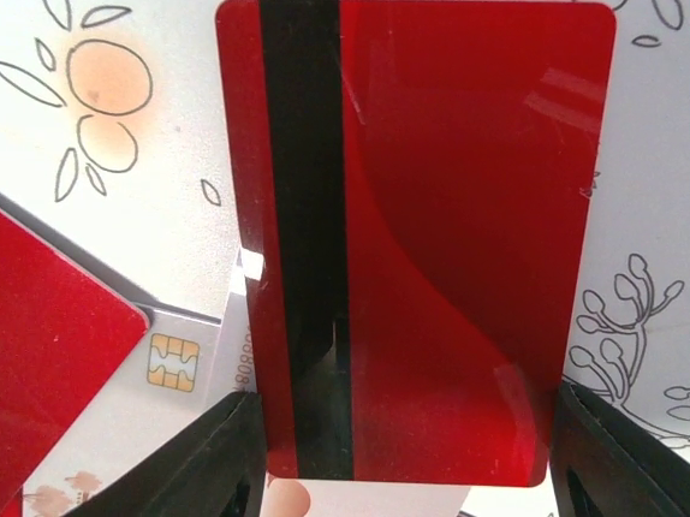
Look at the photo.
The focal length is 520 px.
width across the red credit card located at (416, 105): 5.4 cm
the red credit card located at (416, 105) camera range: 7.2 cm
